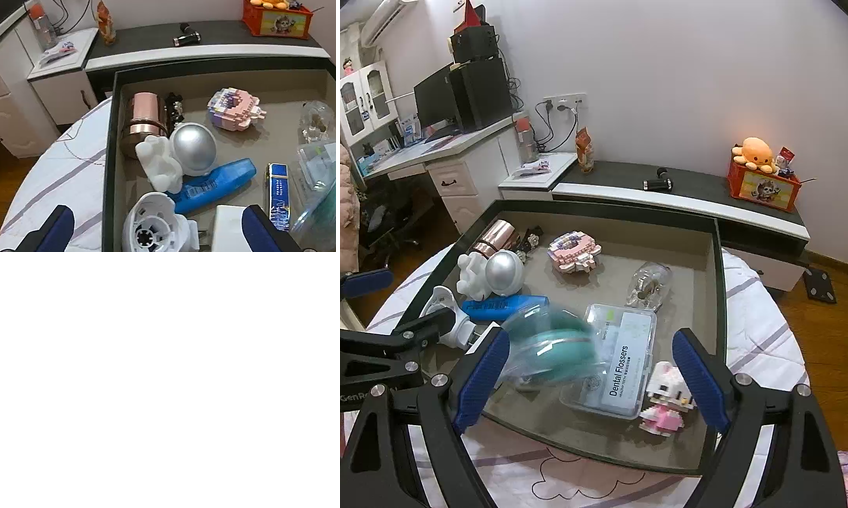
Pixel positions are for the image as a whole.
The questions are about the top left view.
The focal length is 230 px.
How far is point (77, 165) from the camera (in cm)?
24.6
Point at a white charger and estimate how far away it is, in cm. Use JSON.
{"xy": [231, 241], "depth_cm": 15.3}
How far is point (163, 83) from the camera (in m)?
0.256
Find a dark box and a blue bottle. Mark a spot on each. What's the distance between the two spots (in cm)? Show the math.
Dark box: at (109, 182), depth ≈ 17.1 cm
Blue bottle: at (213, 186), depth ≈ 18.6 cm
Gap across the image ≈ 8.3 cm
Depth gap = 18.6 − 17.1 = 1.5 cm
Distance = √(gap across the image² + depth gap²) = √(8.3² + 1.5²) = 8.4 cm
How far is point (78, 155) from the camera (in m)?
0.254
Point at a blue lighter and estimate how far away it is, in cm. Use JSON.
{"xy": [278, 197], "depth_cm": 17.4}
